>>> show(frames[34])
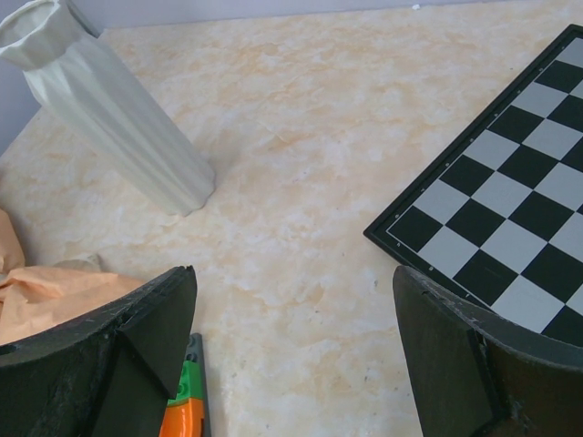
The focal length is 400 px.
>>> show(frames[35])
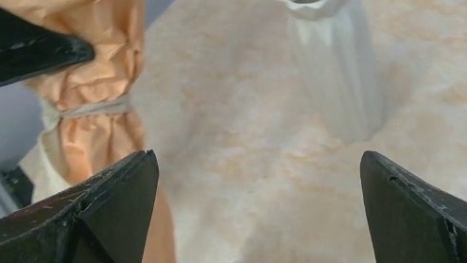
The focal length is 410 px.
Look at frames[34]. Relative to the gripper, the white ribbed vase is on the left.
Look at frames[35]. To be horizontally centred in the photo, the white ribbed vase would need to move left.
